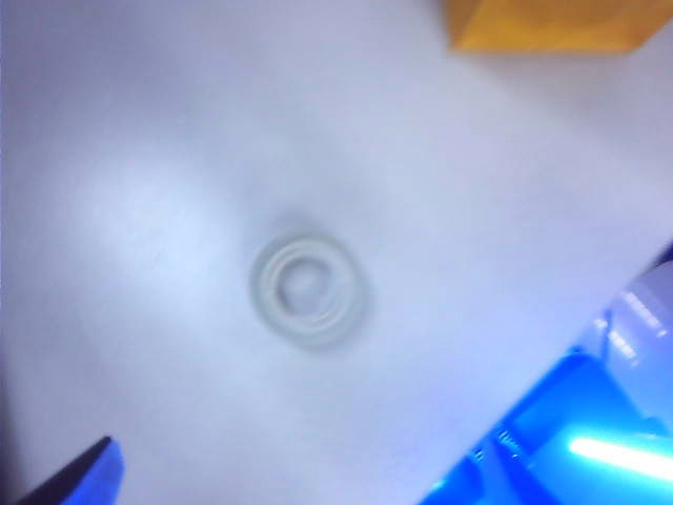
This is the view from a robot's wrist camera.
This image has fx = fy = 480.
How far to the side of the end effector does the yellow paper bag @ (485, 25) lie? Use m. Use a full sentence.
Lining my fingers up with the yellow paper bag @ (485, 25) takes a sideways move of 0.069 m to the right.
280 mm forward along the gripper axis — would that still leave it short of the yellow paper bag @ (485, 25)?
No.
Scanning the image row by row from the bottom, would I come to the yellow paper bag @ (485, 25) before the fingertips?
No.
